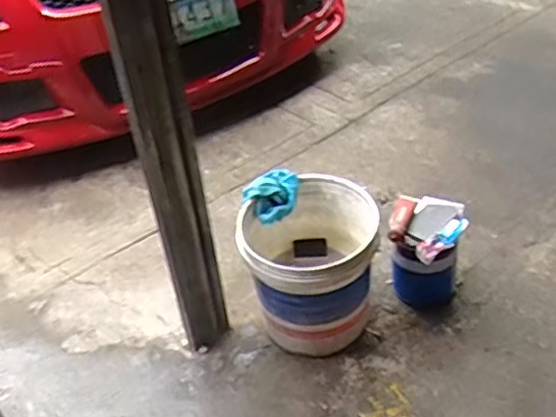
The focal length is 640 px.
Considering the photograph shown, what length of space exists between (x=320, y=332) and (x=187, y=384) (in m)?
0.336

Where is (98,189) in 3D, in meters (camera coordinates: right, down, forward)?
(-0.580, -0.062, 2.114)

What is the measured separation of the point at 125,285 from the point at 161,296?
0.115m

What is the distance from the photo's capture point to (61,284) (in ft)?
5.856

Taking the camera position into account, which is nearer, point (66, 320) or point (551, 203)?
point (66, 320)

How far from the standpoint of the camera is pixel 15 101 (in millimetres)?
2050

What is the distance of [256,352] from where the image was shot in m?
1.560

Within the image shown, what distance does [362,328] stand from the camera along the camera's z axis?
4.971ft

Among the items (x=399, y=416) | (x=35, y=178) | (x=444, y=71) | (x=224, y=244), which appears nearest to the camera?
(x=399, y=416)

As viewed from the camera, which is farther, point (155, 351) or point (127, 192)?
point (127, 192)

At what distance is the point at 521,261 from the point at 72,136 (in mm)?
1428

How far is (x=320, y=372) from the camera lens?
147.5cm

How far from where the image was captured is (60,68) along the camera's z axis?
1.995m

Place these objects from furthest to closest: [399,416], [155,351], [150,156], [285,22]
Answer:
1. [285,22]
2. [155,351]
3. [399,416]
4. [150,156]

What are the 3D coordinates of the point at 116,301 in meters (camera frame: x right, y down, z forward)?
(-0.420, 0.244, 1.703)

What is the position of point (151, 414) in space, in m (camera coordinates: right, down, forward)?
(-0.282, 0.460, 1.450)

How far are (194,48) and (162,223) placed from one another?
1.064m

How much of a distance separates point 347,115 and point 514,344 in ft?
3.753

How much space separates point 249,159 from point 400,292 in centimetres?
79.3

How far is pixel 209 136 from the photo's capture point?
237.5 cm

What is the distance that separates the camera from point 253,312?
163.0 cm

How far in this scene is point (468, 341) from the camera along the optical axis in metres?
1.531

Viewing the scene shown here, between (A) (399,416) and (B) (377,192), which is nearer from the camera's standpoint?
(A) (399,416)
